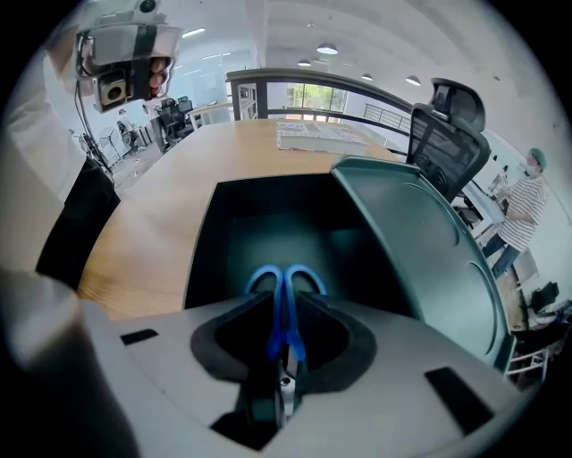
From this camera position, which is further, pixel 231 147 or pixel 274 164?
pixel 231 147

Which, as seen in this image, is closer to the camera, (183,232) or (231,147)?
(183,232)

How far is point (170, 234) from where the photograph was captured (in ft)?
0.47

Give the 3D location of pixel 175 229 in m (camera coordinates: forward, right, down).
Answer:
(0.147, -0.143, 0.001)

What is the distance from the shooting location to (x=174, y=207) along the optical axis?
0.17m

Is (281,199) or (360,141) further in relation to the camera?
(360,141)

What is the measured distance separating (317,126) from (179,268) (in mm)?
456

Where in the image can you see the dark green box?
(267, 233)

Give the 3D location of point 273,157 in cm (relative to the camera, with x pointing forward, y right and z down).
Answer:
(25.7, -2.3, -14.6)

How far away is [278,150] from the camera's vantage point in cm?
28.2

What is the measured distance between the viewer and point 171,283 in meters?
0.11

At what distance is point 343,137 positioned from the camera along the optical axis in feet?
0.92

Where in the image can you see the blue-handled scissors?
(284, 301)

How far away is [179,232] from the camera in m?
0.14

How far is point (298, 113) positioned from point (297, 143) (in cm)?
59.5

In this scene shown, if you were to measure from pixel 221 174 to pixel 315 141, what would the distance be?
0.709 feet

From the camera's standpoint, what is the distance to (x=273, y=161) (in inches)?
9.76

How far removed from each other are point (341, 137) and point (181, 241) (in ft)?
1.27

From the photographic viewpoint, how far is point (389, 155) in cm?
32.9
